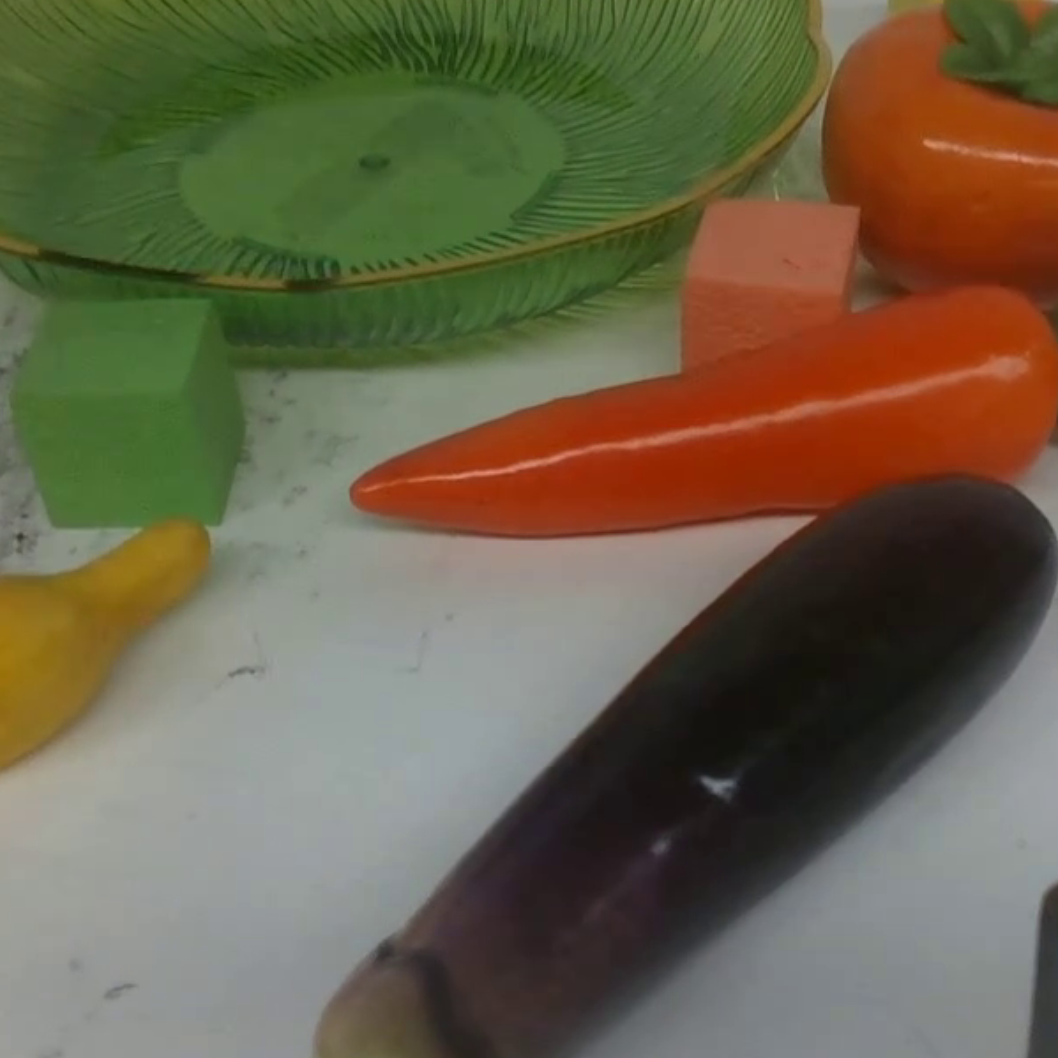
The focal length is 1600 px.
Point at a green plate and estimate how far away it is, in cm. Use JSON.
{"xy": [380, 143], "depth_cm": 45.0}
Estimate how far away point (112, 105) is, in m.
0.450
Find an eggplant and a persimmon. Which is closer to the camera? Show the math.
Eggplant: pixel (804, 695), depth ≈ 24.7 cm
Persimmon: pixel (1016, 108), depth ≈ 34.7 cm
Depths: 24.7 < 34.7
Answer: eggplant
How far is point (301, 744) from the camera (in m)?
0.293
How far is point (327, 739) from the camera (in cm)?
29.3
